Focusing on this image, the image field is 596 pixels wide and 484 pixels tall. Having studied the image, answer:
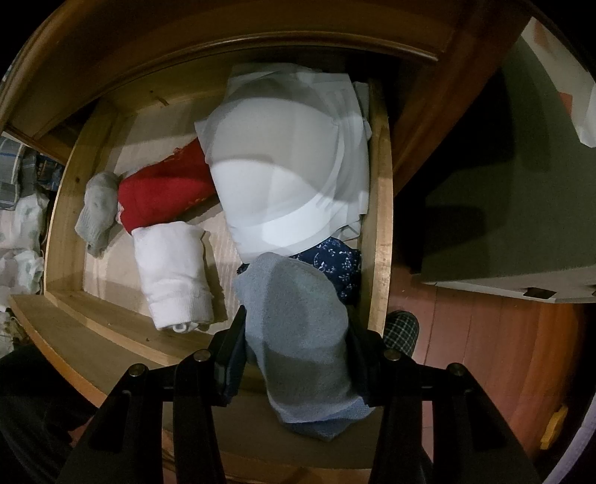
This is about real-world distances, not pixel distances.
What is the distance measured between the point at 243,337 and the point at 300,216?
8.9 cm

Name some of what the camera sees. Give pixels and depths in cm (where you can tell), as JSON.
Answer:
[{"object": "small grey roll", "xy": [97, 211]}, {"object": "open wooden drawer", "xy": [379, 208], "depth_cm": 12.6}, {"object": "white roll", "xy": [171, 267], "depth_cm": 15.8}, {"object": "wood floor", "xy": [484, 334], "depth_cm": 39.3}, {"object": "white bra", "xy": [290, 175], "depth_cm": 13.9}, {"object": "red roll", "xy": [164, 193], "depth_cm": 16.0}]

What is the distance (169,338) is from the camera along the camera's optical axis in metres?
0.16

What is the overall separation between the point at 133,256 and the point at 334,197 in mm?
216

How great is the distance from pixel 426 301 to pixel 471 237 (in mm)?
255

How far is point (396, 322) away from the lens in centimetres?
37.9

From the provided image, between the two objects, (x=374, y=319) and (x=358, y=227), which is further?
(x=358, y=227)

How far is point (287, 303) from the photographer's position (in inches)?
3.68

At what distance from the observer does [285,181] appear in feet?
0.46

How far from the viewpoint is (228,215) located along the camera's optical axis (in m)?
0.15

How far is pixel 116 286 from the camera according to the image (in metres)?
0.20

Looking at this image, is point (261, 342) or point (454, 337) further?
point (454, 337)

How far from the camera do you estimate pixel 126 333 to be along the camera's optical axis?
137 mm

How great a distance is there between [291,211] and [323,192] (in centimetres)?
2.6

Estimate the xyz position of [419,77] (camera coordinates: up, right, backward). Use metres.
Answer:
(0.103, 0.071, -0.089)

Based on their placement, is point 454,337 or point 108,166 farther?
point 454,337

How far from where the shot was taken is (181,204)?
0.554 feet

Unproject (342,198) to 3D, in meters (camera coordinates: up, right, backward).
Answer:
(0.040, 0.033, -0.158)
